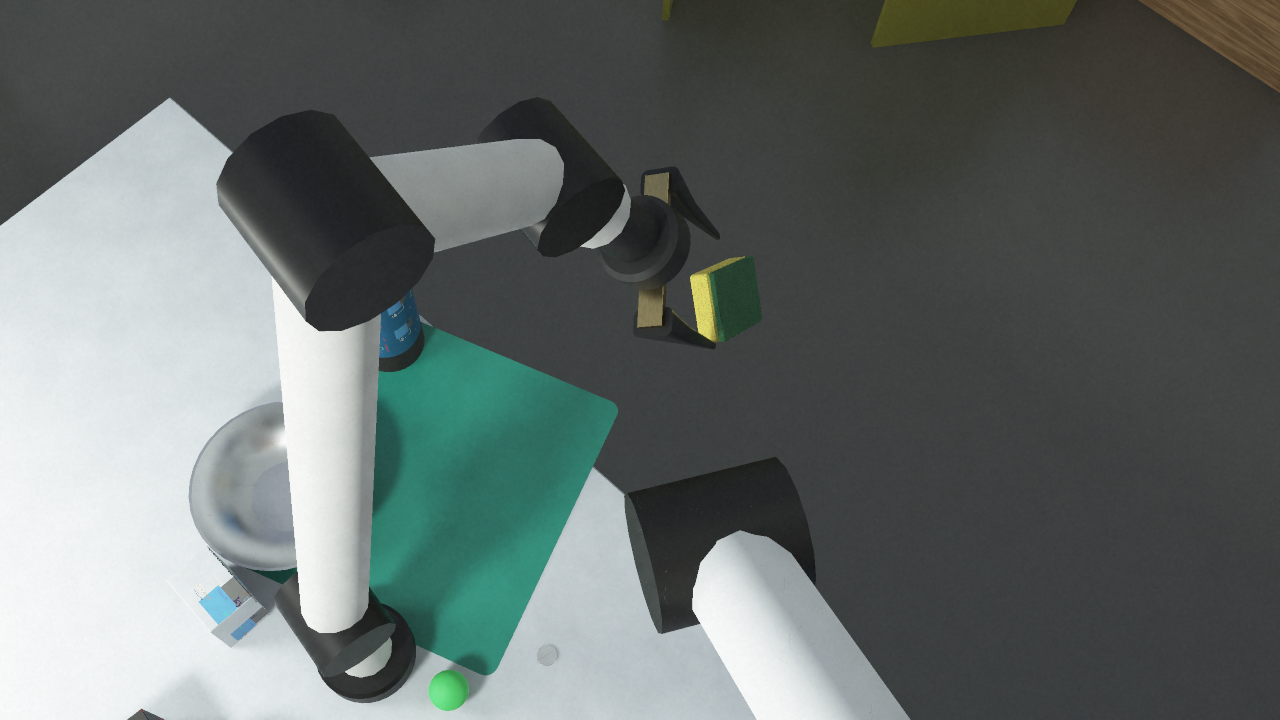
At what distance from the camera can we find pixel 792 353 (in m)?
2.257

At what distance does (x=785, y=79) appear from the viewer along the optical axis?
2.506 m

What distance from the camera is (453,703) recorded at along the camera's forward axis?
1.222 meters

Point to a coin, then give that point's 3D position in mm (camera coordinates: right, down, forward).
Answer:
(547, 655), at (-95, 304, 1274)

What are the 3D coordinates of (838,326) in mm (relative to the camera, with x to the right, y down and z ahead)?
(366, -62, 2283)

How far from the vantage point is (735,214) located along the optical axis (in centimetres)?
237.2

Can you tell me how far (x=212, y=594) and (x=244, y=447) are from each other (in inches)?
7.23

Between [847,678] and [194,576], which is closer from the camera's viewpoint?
[847,678]

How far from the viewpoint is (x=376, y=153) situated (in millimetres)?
2392

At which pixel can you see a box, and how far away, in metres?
(218, 597), 1.208 metres

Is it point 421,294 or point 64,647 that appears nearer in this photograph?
point 64,647

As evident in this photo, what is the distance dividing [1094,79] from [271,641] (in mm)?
2020

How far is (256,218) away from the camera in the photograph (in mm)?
586

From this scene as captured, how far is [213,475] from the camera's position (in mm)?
1312

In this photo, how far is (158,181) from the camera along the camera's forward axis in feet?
4.870

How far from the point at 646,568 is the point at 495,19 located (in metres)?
1.982

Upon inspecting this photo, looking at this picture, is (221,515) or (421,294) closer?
(221,515)

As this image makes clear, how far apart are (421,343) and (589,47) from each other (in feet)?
4.226

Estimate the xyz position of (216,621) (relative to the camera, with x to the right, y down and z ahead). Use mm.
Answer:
(-410, 253, 1198)
